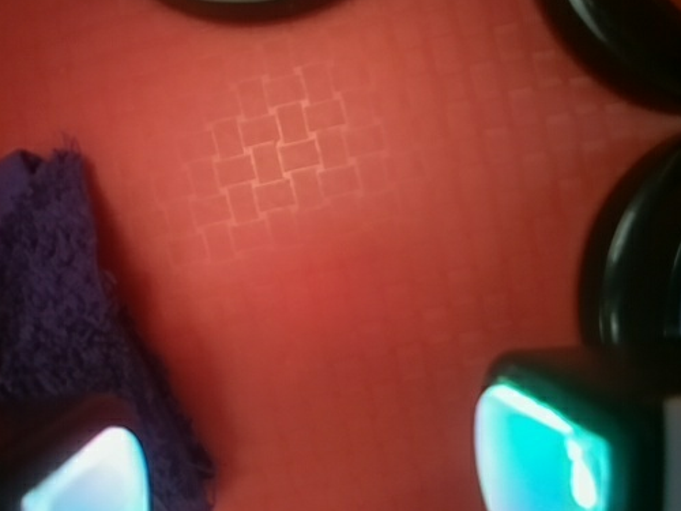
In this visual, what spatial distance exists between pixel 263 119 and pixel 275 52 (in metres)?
0.02

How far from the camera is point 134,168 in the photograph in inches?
4.47

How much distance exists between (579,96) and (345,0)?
0.07 metres

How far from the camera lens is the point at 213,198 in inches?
4.50

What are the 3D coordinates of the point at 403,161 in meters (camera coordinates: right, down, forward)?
(0.016, -0.024, 0.115)

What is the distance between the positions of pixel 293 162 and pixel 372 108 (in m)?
0.02

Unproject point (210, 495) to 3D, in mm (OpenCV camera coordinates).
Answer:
(-36, 67, 120)

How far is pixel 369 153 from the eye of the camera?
0.12 metres

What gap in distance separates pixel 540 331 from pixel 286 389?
6.9 centimetres

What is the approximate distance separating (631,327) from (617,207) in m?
0.03

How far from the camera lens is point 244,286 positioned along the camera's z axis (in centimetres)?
11.6

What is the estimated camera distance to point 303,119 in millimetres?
113

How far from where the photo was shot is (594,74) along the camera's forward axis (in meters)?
0.12

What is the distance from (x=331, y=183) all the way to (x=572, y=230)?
6.4 cm

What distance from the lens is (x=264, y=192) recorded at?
115mm

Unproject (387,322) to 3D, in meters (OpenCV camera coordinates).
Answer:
(0.012, 0.017, 0.118)

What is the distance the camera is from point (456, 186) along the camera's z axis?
0.12 m

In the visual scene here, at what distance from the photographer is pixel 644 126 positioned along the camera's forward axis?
116 mm
